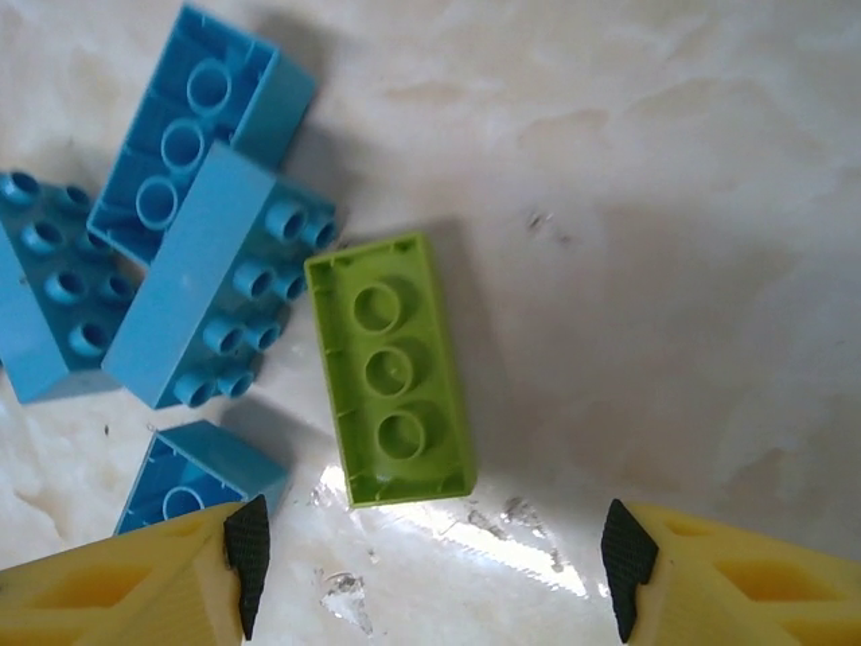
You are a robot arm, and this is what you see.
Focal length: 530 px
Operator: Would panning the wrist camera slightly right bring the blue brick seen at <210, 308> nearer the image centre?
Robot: No
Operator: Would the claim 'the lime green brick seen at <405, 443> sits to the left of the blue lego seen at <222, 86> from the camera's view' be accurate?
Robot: No
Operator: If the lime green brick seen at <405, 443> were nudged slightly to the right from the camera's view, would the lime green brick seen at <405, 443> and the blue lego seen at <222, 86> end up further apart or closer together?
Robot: Further apart
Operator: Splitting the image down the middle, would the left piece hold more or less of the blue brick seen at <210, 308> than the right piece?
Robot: More
